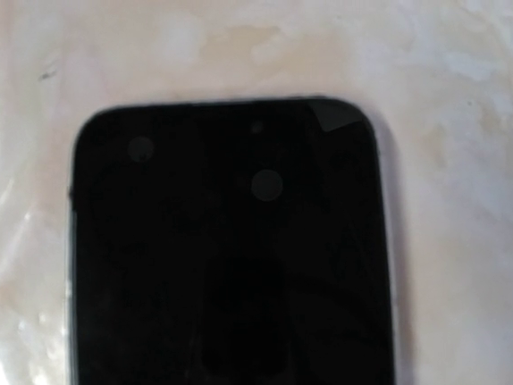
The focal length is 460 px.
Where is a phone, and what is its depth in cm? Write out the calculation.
Location: (231, 307)
Edge pixels: (71, 271), (387, 262)
Size in pixels = √((387 − 71)² + (271 − 262)²) = 316 px
Physical size ≈ 6.9 cm
Depth = focal length × physical size / size in pixels = 460 × 6.9 / 316 = 10.0 cm
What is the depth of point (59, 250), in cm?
10.8
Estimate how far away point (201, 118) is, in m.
0.10
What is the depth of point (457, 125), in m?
0.11
